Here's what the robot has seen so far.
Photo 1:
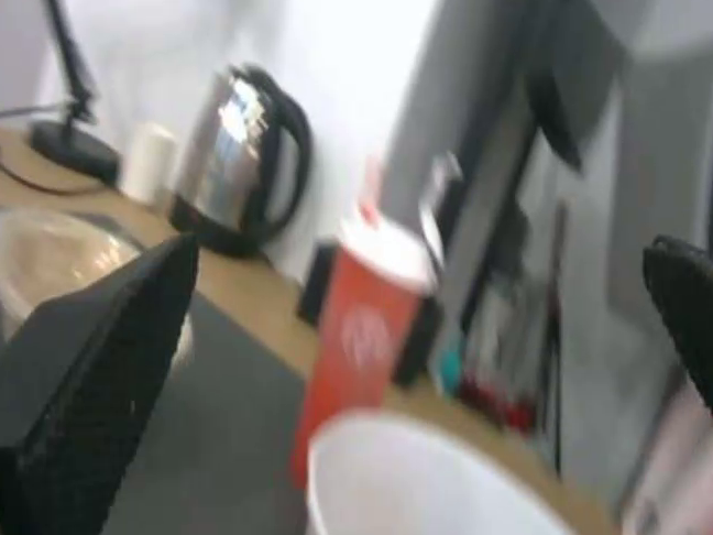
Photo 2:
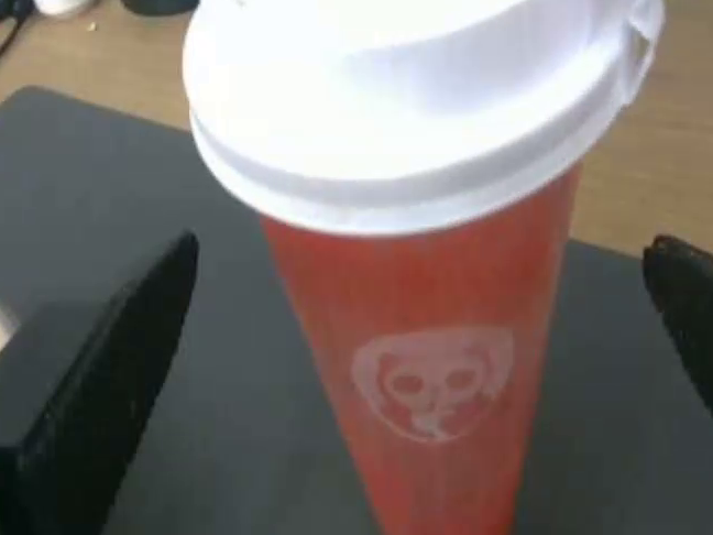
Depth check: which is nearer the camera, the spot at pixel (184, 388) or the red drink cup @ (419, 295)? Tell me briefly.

the red drink cup @ (419, 295)

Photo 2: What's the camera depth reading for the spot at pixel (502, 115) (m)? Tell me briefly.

About 0.08 meters from the camera.

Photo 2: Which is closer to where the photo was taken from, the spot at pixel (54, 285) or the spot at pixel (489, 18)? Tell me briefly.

The spot at pixel (489, 18) is closer.

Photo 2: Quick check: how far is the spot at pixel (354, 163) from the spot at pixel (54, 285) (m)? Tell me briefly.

0.33 meters

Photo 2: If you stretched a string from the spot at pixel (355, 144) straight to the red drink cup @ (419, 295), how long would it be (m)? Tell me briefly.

About 0.03 meters.

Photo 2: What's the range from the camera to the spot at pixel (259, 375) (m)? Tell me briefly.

About 0.28 meters from the camera.

